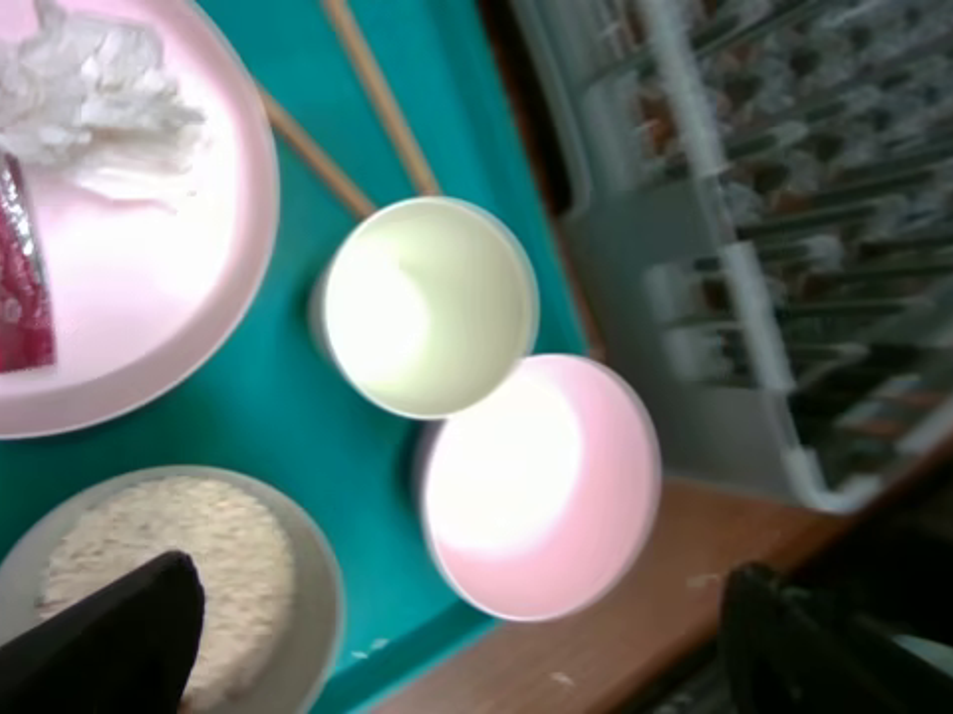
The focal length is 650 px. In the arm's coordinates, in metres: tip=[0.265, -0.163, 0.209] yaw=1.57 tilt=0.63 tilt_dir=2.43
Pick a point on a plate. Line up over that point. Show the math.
Plate: at (155, 268)
Where the gripper would land: (258, 438)
Gap right in the picture ≈ -0.041 m
Gap up in the picture ≈ 0.071 m
Picture right, in the arm's axes = (cos(yaw), sin(yaw)) = (cos(1.57), sin(1.57)) = (0.001, 1.000)
Picture up, in the arm's axes = (-sin(yaw), cos(yaw)) = (-1.000, 0.001)
Move = gap right × picture right + gap up × picture up = -0.041 × (0.001, 1.000) + 0.071 × (-1.000, 0.001) = (-0.071, -0.041) m
New position = tip + move = (0.265, -0.163) + (-0.071, -0.041) = (0.194, -0.204) m
Length of the move = √((-0.071)² + (-0.041)²) = 0.082 m
Lined up before the move (within 0.02 m)? 0.082 ≥ 0.02, so no
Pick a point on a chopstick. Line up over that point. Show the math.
Chopstick: at (380, 96)
Where the gripper would land: (258, 438)
Gap right in the picture ≈ 0.051 m
Gap up in the picture ≈ 0.155 m
Picture right, in the arm's axes = (cos(yaw), sin(yaw)) = (cos(1.57), sin(1.57)) = (0.001, 1.000)
Picture up, in the arm's axes = (-sin(yaw), cos(yaw)) = (-1.000, 0.001)
Move = gap right × picture right + gap up × picture up = 0.051 × (0.001, 1.000) + 0.155 × (-1.000, 0.001) = (-0.155, 0.051) m
New position = tip + move = (0.265, -0.163) + (-0.155, 0.051) = (0.110, -0.112) m
Length of the move = √((-0.155)² + 0.051²) = 0.163 m
Lined up before the move (within 0.02 m)? 0.163 ≥ 0.02, so no
